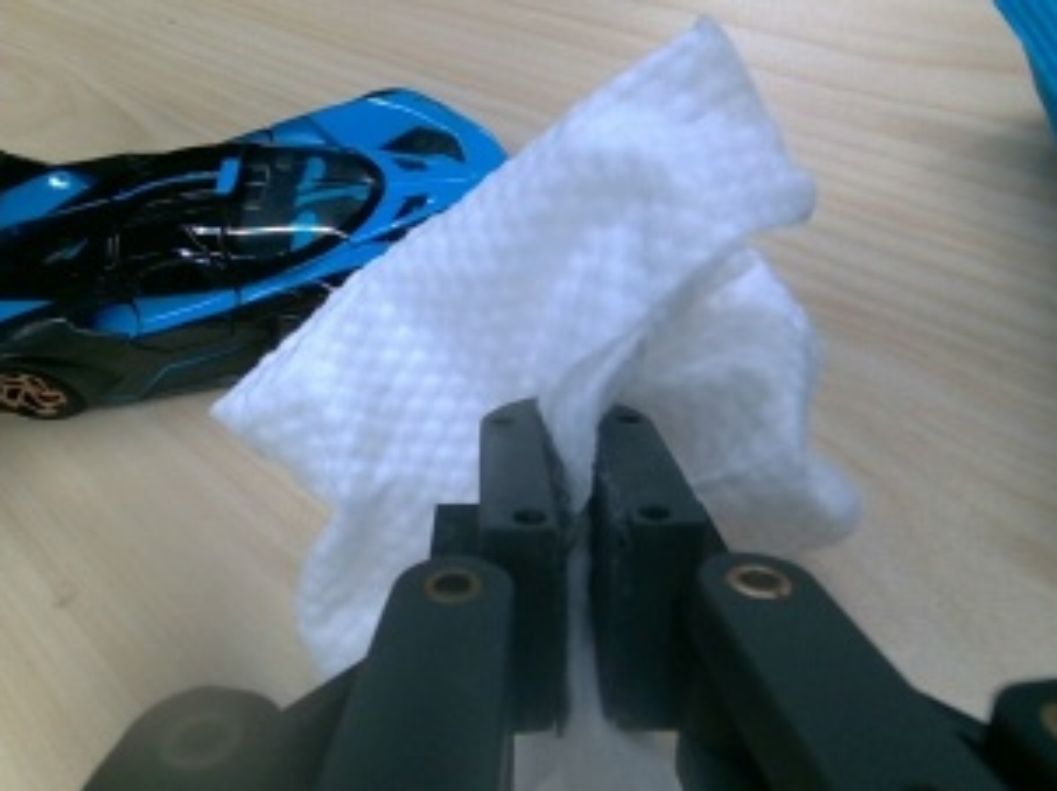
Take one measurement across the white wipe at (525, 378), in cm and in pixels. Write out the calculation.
Real size ~ 6.7 cm
Edges: (294, 471), (772, 279)
Size in the image = sqrt((772 - 294)**2 + (471 - 279)**2) = 515 px
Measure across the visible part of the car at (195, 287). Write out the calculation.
Real size ~ 5.4 cm
Edges: (174, 152), (210, 384)
Size in the image = sqrt((210 - 174)**2 + (384 - 152)**2) = 235 px
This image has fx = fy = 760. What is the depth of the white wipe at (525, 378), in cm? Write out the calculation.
Distance from the camera = focal length * real size / size in the image = 760 * 6.7 / 515 = 9.9 cm
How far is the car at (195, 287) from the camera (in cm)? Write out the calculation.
Distance from the camera = focal length * real size / size in the image = 760 * 5.4 / 235 = 17.5 cm
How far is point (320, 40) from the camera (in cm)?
25.8
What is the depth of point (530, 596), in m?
0.073
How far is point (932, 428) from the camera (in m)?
0.133
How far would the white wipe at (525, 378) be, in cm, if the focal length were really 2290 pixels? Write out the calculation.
Distance from the camera = focal length * real size / size in the image = 2290 * 6.7 / 515 = 29.8 cm
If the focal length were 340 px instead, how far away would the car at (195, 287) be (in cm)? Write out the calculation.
Distance from the camera = focal length * real size / size in the image = 340 * 5.4 / 235 = 7.8 cm
